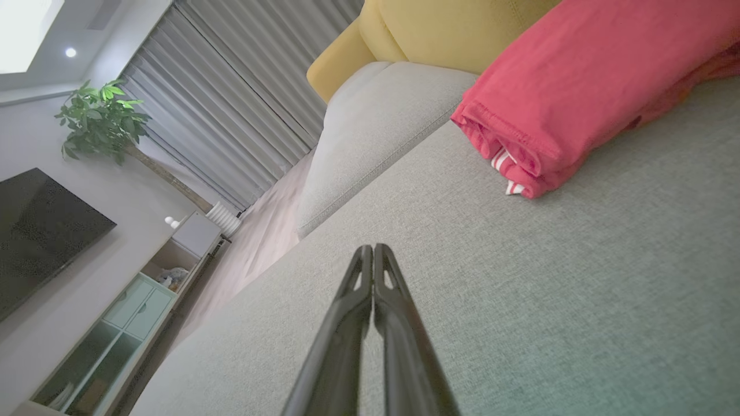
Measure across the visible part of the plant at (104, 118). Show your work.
Real span ≈ 81.3 cm
Edge pixels: (70, 158), (126, 95)
Span in pixels = √((126 - 70)² + (158 - 95)²) = 84 px
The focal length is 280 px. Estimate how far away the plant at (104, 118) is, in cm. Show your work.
Distance = focal length · real span / span in pixels = 280 · 81.3 / 84 = 271.0 cm
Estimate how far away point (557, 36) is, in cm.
20.4
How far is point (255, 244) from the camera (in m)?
2.315
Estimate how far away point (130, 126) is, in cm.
263.5
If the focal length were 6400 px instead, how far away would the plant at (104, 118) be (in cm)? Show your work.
Distance = focal length · real span / span in pixels = 6400 · 81.3 / 84 = 6194.3 cm
